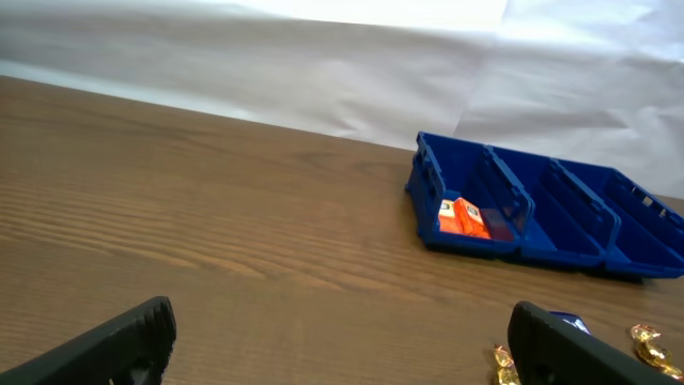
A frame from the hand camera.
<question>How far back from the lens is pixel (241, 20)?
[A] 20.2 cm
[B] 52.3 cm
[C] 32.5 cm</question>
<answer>B</answer>
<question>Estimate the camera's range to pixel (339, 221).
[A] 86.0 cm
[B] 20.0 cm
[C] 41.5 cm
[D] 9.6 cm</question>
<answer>C</answer>
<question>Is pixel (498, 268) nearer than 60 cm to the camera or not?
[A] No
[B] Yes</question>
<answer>B</answer>
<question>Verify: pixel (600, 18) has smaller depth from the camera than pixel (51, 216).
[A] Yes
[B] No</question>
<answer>B</answer>
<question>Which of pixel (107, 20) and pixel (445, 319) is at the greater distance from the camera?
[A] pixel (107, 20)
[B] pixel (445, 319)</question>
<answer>A</answer>
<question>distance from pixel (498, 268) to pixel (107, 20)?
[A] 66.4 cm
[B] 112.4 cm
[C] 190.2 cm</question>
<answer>A</answer>
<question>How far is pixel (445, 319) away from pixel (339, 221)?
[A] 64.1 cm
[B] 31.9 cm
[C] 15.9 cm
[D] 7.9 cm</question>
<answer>C</answer>
